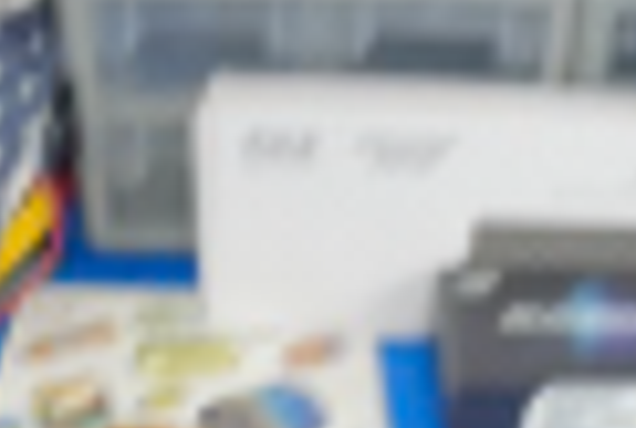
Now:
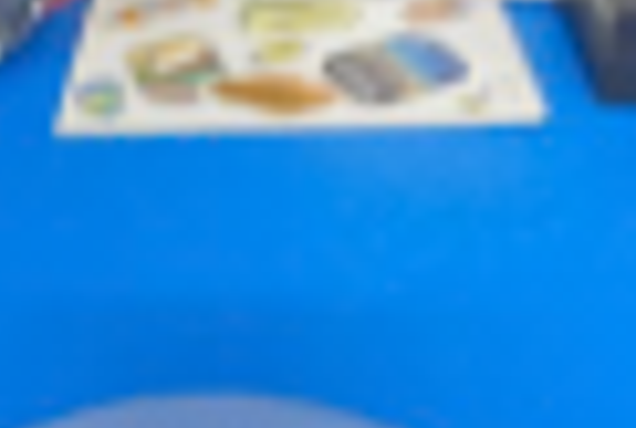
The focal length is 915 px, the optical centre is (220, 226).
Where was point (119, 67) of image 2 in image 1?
[23, 408]
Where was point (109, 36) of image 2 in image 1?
[19, 371]
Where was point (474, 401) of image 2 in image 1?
out of view
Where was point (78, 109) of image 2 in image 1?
out of view
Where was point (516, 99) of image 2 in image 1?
out of view
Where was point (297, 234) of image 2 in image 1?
out of view
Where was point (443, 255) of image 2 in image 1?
out of view
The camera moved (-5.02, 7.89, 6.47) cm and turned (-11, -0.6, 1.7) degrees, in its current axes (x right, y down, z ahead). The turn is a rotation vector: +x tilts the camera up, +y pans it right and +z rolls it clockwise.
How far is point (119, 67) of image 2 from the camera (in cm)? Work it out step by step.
Match in image 1: (23, 408)
Lens distortion: small
Without the rotation = (23, 408) rotated by (11, 0.6, -1.7) degrees = (40, 235)
Shift in y = 235 − 67 = 168 px
Pixels from centre = 235 − 226 = 9 px
Depth = (focal length × move down − pixels from centre × move ahead) ÷ shift = (915 × 7.89 − 9 × 6.47) ÷ 168 = (7219.35 − 58.23) ÷ 168 = 7161.12 ÷ 168 = 42.6 cm
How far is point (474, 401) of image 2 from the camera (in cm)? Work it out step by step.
Match in image 1: out of view, so can't triangulate
Depth by eye ≈ 27.5 cm
